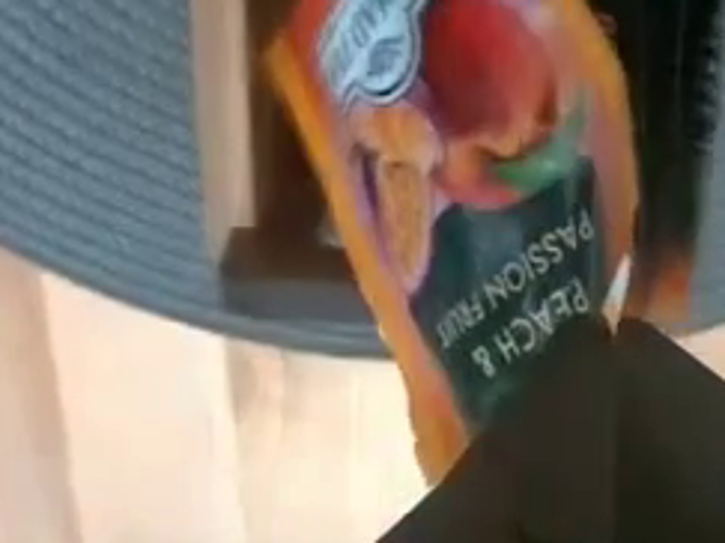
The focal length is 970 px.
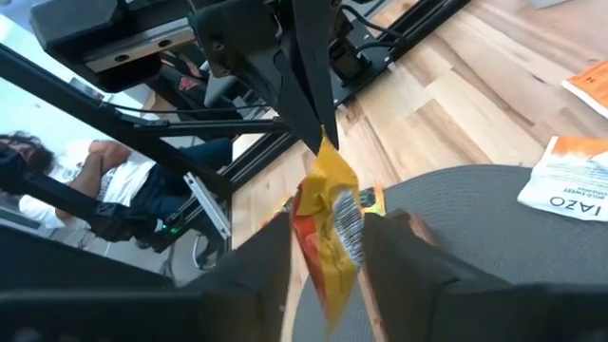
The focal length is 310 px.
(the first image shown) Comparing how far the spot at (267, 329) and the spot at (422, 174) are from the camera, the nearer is the spot at (422, 174).
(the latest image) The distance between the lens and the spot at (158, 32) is 13.8 cm.
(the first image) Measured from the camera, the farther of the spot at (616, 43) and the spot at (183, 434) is the spot at (183, 434).
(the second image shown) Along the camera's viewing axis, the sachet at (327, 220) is 9.9 cm out.
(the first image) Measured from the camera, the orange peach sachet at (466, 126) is 12.1 cm away.
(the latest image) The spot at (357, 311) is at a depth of 34.3 cm.
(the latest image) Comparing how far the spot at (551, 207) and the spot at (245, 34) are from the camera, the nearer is the spot at (245, 34).
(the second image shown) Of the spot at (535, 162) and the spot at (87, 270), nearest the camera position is the spot at (535, 162).
